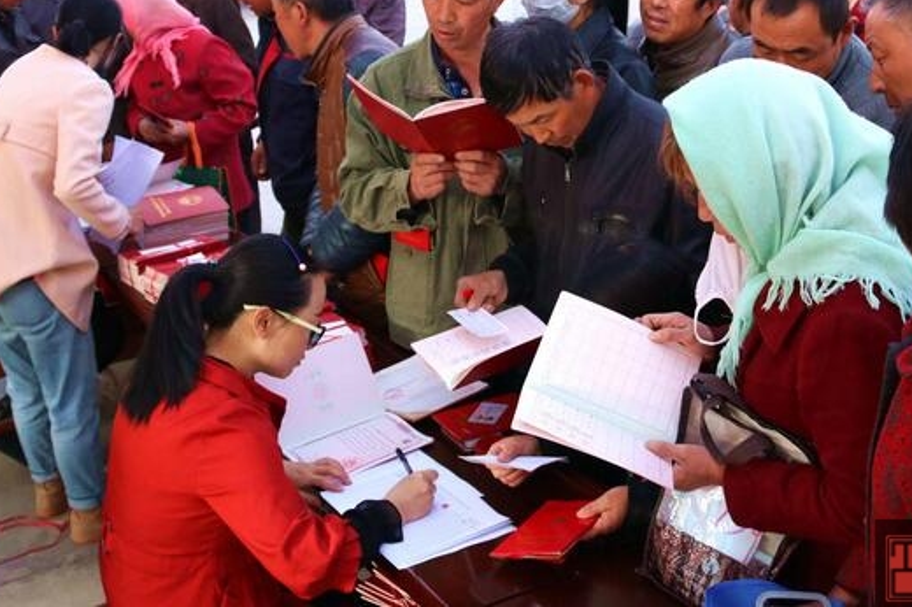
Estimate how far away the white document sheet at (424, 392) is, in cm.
207.2
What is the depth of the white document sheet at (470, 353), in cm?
189.4
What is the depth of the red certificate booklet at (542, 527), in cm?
155.2
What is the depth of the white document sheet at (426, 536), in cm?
168.5
